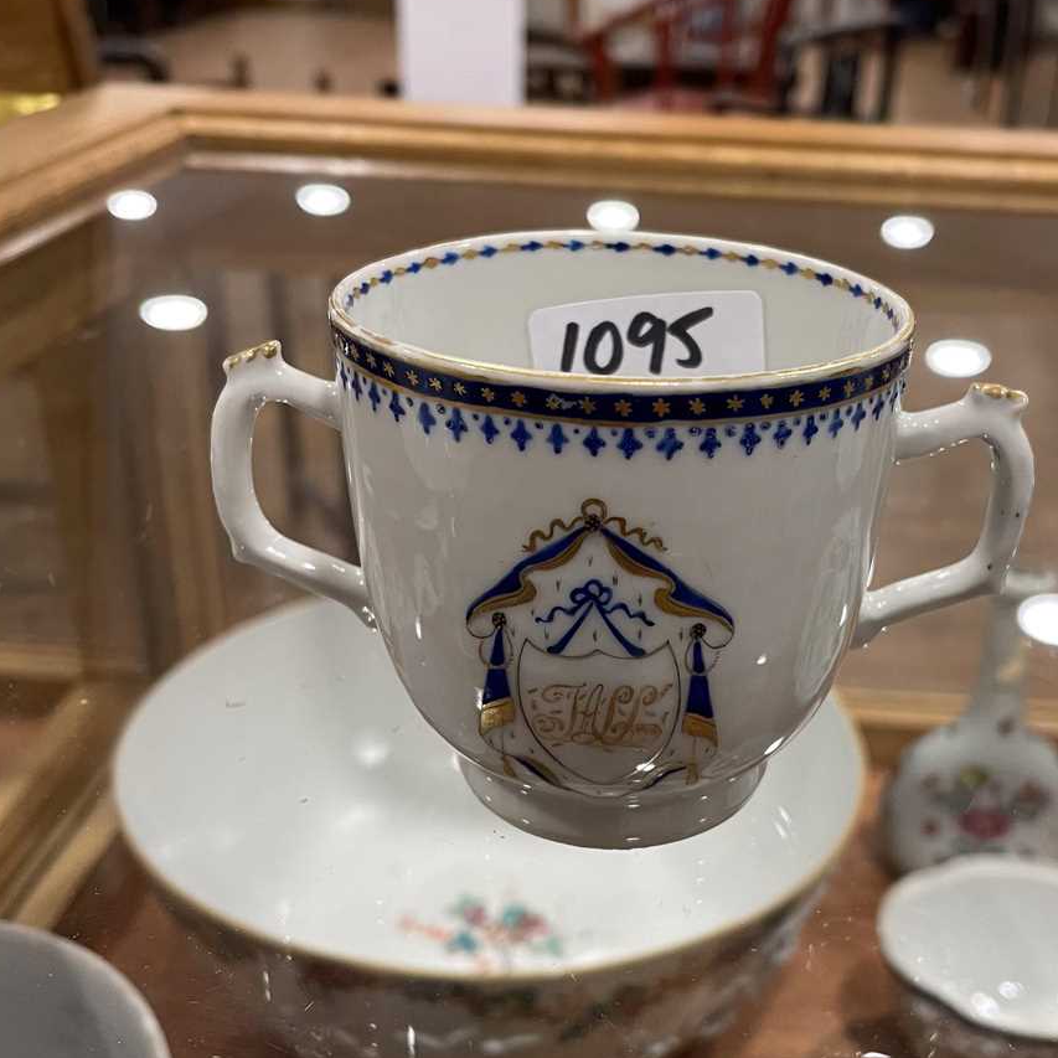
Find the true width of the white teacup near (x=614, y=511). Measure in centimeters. 12.0 cm
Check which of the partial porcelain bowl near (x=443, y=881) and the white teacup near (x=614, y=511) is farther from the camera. the partial porcelain bowl
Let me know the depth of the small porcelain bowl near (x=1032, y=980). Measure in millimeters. 415 mm
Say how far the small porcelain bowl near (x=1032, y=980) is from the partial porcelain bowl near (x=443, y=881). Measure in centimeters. 13.5 cm
